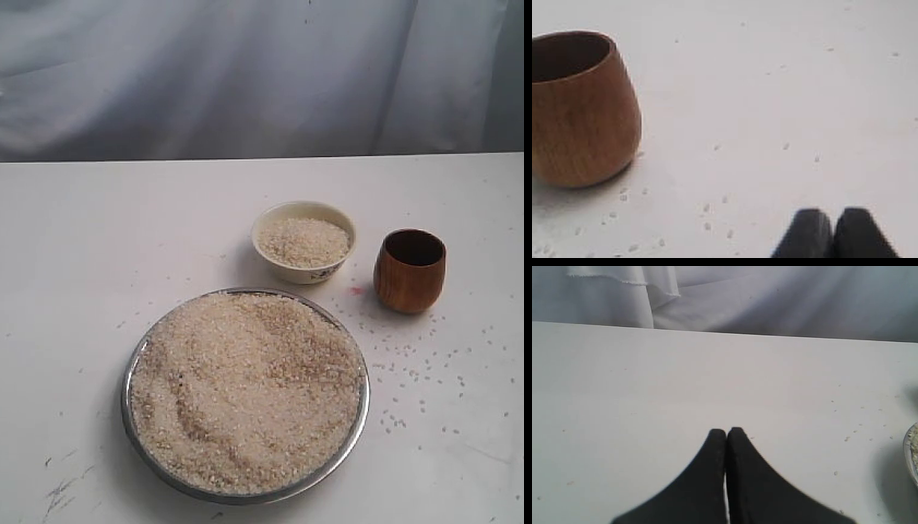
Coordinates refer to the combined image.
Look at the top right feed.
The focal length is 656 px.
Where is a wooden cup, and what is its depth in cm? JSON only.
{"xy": [567, 109], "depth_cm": 34.6}
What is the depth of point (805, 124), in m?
0.447
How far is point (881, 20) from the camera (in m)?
0.567
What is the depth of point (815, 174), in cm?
40.3
